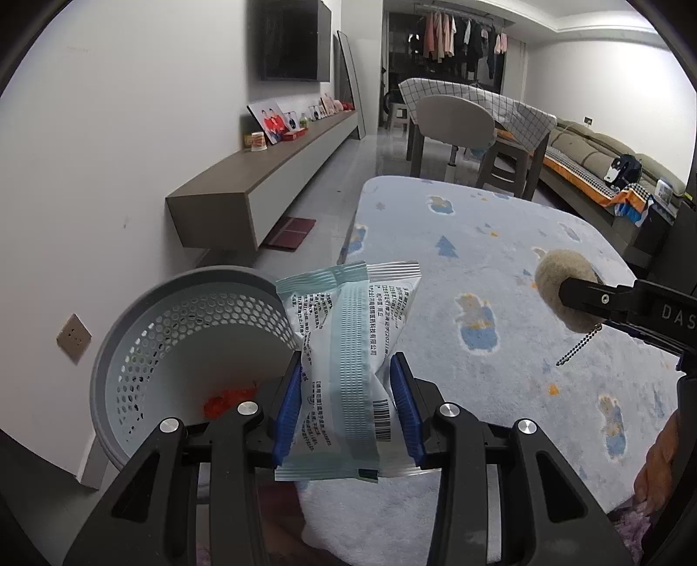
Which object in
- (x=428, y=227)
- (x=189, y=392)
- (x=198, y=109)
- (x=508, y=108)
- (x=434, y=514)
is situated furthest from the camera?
(x=508, y=108)

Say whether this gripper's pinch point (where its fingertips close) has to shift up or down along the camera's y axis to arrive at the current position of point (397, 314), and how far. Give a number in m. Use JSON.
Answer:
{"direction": "up", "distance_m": 0.025}

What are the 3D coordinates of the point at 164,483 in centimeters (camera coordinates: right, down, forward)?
(-4.5, 4.7, 4.0)

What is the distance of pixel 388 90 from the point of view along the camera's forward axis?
351.5cm

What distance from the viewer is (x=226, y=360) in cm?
36.7

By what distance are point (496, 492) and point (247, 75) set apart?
1.551 m

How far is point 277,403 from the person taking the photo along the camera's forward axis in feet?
0.265

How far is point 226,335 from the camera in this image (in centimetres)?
35.4

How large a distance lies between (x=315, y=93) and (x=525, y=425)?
8.536ft

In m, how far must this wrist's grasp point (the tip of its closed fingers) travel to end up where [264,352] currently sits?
0.265

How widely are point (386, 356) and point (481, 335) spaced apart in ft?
0.673

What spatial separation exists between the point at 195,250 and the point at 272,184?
0.395 meters

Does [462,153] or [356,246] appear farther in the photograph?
[462,153]

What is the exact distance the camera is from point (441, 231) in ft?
1.358

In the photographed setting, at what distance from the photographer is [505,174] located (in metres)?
1.541

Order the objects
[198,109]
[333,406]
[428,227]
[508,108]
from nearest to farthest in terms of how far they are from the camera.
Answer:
1. [333,406]
2. [428,227]
3. [198,109]
4. [508,108]

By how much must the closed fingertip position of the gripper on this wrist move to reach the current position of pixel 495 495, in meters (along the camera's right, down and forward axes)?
(0.116, 0.127, 0.011)

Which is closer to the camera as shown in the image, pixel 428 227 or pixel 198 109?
pixel 428 227

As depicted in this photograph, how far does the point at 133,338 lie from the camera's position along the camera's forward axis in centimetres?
25.2

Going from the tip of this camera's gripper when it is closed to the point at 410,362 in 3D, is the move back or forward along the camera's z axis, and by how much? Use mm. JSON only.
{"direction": "forward", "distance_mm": 109}

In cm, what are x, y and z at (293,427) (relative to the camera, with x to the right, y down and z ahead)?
(-1.9, 4.7, 8.4)

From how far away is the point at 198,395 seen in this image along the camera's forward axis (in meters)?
0.357

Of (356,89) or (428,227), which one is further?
(356,89)

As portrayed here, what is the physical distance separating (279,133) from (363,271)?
1.333m

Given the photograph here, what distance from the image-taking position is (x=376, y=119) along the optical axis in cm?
308.7

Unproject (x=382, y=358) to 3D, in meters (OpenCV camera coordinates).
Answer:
(0.013, 0.026, 0.103)

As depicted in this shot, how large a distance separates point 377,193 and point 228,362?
415 millimetres
